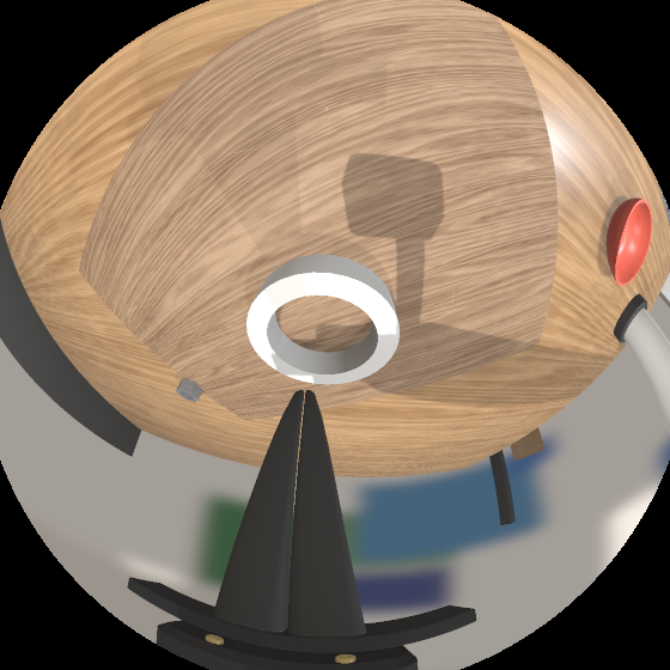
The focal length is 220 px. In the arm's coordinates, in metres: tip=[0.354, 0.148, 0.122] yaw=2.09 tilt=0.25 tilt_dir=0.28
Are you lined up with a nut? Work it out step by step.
Nut: pixel (189, 388)
Going straight down, the gripper lands at: (315, 318)
Gap right in the image ≈ -0.173 m
Gap up in the image ≈ -0.110 m
Image right, in the arm's axes = (cos(yaw), sin(yaw)) = (cos(2.09), sin(2.09)) = (-0.496, 0.868)
Image up, in the arm's axes = (-sin(yaw), cos(yaw)) = (-0.868, -0.496)
Move = gap right · image right + gap up · image up = -0.173 · (-0.496, 0.868) + (-0.110) · (-0.868, -0.496) = (0.181, -0.096) m
New position = tip + move = (0.354, 0.148) + (0.181, -0.096) = (0.535, 0.052) m
Distance to move = √(0.181² + (-0.096)²) = 0.205 m
Lined up (within 0.02 m)? 0.205 ≥ 0.02, so no
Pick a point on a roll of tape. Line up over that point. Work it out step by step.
Roll of tape: pixel (332, 282)
Going straight down, the gripper lands at: (315, 318)
Gap right in the image ≈ 0.013 m
Gap up in the image ≈ 0.047 m
Image right, in the arm's axes = (cos(yaw), sin(yaw)) = (cos(2.09), sin(2.09)) = (-0.496, 0.868)
Image up, in the arm's axes = (-sin(yaw), cos(yaw)) = (-0.868, -0.496)
Move = gap right · image right + gap up · image up = 0.013 · (-0.496, 0.868) + 0.047 · (-0.868, -0.496) = (-0.047, -0.012) m
New position = tip + move = (0.354, 0.148) + (-0.047, -0.012) = (0.307, 0.136) m
Distance to move = √((-0.047)² + (-0.012)²) = 0.049 m
Lined up to begin with (within 0.02 m)? 0.049 ≥ 0.02, so no
